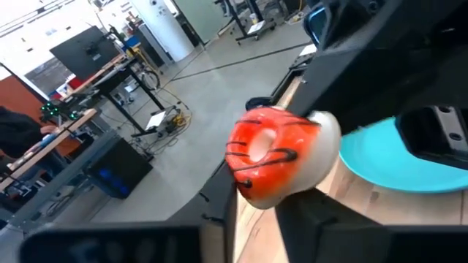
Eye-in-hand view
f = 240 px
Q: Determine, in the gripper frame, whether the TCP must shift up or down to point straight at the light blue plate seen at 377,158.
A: Down
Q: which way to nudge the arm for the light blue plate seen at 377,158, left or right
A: Right
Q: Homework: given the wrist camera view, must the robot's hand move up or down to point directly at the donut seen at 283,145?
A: Up
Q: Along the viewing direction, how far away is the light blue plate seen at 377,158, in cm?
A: 33.9 centimetres
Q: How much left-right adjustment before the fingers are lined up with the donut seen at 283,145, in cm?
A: 0.6 centimetres right
